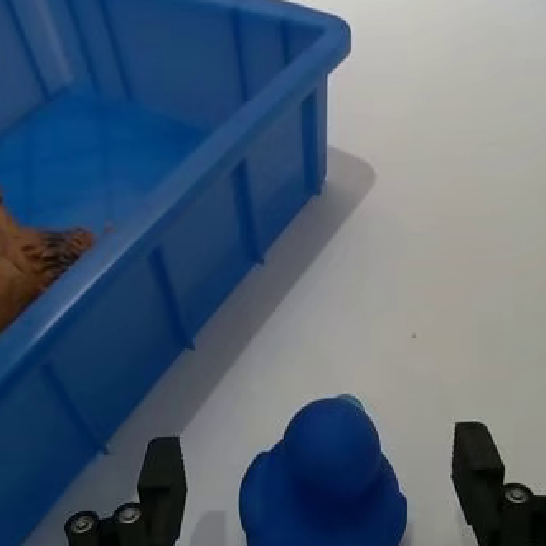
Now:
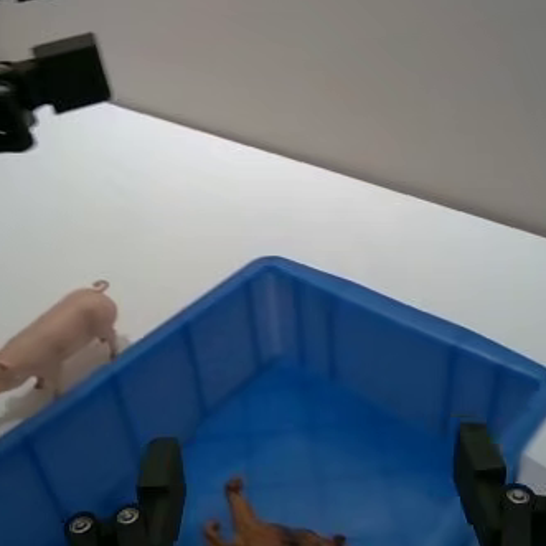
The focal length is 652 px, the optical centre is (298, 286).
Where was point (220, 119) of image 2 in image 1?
out of view
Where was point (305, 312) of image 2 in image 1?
[81, 15]
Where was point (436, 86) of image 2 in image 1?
out of view
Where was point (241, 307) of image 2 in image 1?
out of view
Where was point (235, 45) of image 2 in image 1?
out of view
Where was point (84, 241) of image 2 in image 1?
out of view
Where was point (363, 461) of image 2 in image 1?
[160, 172]
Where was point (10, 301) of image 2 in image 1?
out of view
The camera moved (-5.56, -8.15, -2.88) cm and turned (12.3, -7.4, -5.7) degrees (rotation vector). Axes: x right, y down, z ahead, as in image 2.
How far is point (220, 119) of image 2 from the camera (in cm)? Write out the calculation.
In image 1: out of view, so can't triangulate
Depth ≈ 67.2 cm
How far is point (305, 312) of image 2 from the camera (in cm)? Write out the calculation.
In image 1: (81, 15)
Lens distortion: small
Corrected for the turn = (81, 15) rotated by (-12.3, 7.4, 5.7) degrees = (200, 159)
Disparity in y = 159 - 312 = -153 px
Pixels from centre = 159 - 286 = -127 px
Depth = (focal length × move down - pixels from centre × move ahead) / disparity = (652 × (-8.15) - (-127) × (-2.88)) / (-153) = (-5313.8 - 365.76) / (-153) = -5679.56 / (-153) = 37.1 cm
